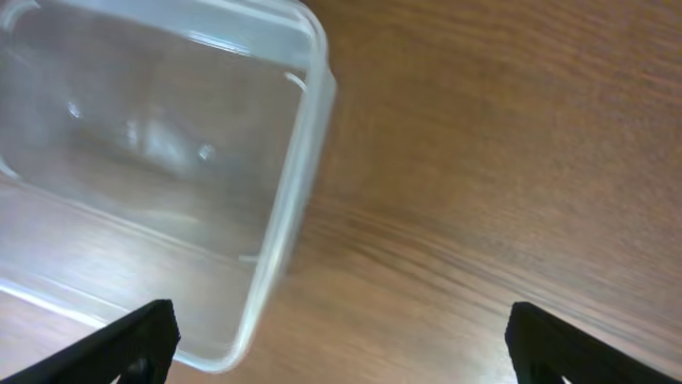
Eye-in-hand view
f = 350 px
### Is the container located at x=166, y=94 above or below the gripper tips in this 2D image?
above

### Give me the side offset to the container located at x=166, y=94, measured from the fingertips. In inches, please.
5 inches left

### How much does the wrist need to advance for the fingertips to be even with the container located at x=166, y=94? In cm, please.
21 centimetres

